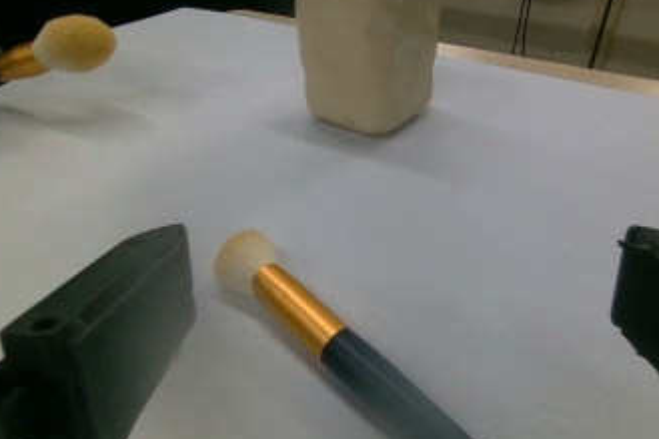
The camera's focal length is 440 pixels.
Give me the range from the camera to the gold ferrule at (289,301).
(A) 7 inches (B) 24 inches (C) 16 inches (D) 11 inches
(A)
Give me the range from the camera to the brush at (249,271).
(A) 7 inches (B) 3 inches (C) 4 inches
(A)
